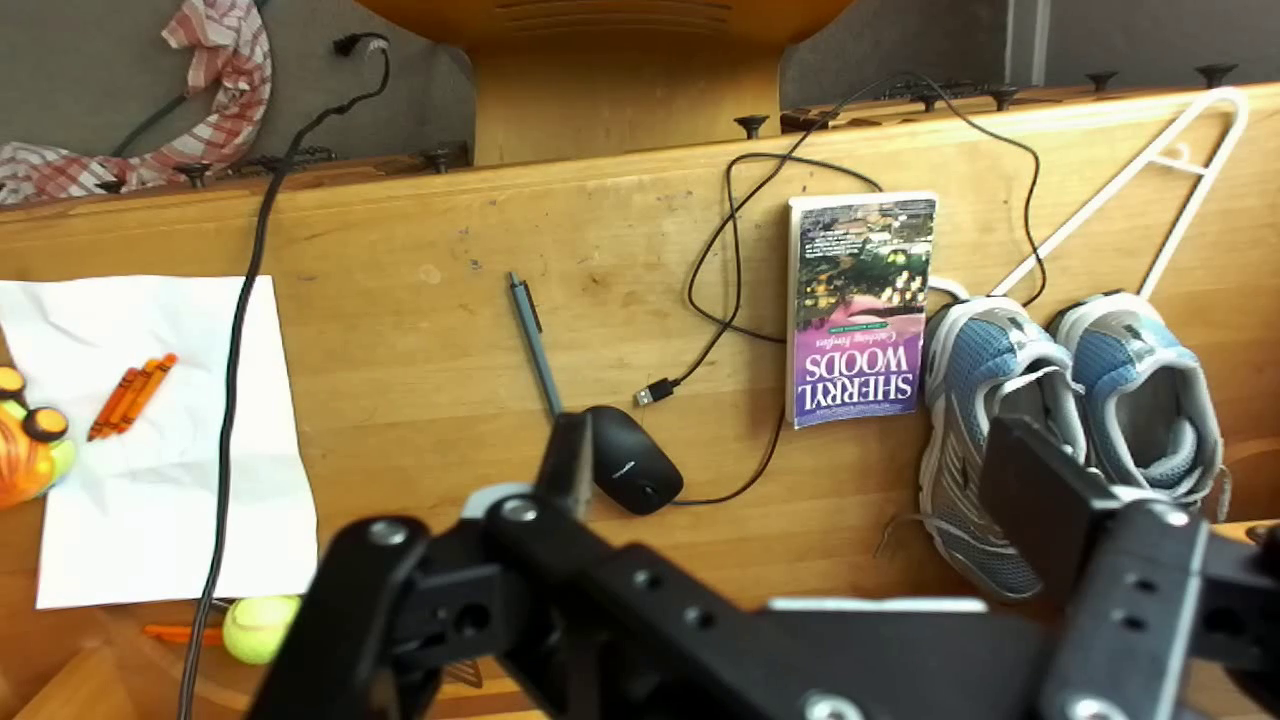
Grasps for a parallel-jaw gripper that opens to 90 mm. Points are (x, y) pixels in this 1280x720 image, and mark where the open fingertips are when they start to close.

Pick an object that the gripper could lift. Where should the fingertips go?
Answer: [[592, 487], [665, 434]]

